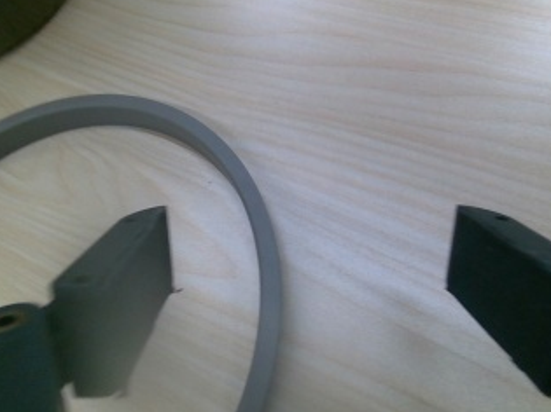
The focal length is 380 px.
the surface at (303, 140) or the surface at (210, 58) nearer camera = The surface at (303, 140)
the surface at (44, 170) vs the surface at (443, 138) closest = The surface at (443, 138)
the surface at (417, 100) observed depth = 17.6 centimeters
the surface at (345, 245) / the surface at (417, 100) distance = 7.8 centimeters
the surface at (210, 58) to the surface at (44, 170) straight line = 10.7 centimeters
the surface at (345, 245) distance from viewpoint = 15.5 centimeters
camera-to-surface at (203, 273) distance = 16.1 centimeters
